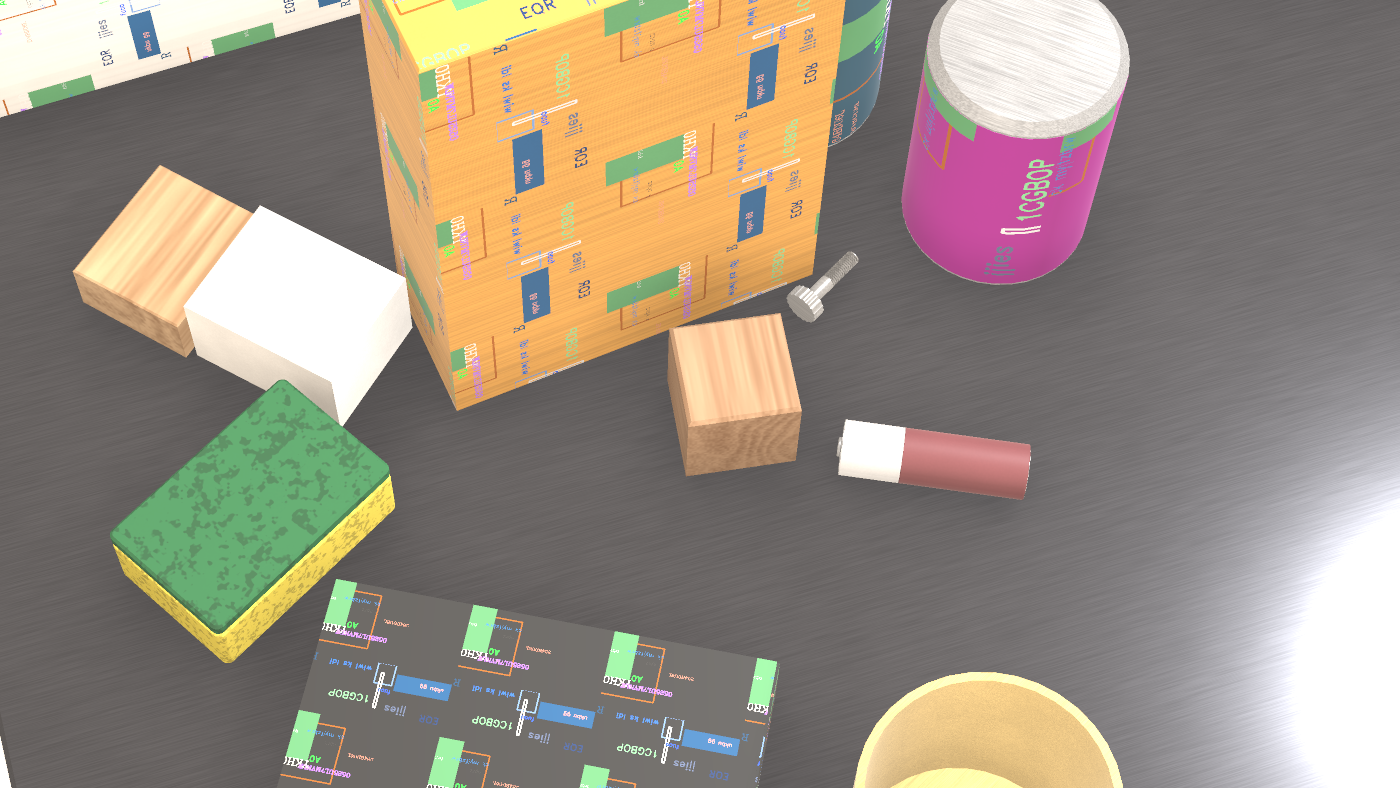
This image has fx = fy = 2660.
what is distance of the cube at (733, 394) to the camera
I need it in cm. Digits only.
97.2
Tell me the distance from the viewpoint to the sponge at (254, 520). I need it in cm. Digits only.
95.2
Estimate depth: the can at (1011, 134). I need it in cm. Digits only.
95.3
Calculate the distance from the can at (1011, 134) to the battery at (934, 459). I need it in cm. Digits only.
12.4
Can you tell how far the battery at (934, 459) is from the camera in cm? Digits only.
98.6
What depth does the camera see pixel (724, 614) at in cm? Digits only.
97.5
